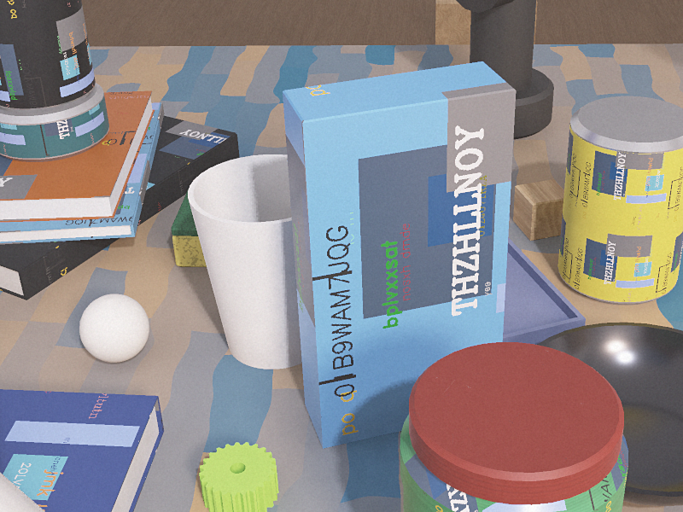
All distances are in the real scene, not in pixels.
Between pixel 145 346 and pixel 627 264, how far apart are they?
291 millimetres

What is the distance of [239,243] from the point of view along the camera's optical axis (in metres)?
0.544

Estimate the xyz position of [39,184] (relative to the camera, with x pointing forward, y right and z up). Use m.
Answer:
(0.700, -0.203, 0.048)

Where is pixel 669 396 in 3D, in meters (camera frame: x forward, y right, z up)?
(0.554, 0.174, -0.075)

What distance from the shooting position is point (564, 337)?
56.1 centimetres

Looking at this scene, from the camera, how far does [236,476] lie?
50.0cm

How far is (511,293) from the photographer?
2.132 ft

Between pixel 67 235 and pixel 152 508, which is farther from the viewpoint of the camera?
pixel 67 235

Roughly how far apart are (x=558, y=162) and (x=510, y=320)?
22.3cm

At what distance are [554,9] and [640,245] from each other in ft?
11.028

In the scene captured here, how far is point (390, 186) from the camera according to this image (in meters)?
0.471

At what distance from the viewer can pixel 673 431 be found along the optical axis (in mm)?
535

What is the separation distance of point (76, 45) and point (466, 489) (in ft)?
1.541

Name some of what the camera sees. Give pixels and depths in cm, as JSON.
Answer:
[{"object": "can", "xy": [55, 130], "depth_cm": 71.6}, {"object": "jar", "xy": [512, 434], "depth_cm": 36.8}]

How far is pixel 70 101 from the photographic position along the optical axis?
28.27 inches

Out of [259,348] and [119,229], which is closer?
[259,348]

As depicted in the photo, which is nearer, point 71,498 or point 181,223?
point 71,498

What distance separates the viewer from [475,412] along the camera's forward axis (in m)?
0.379
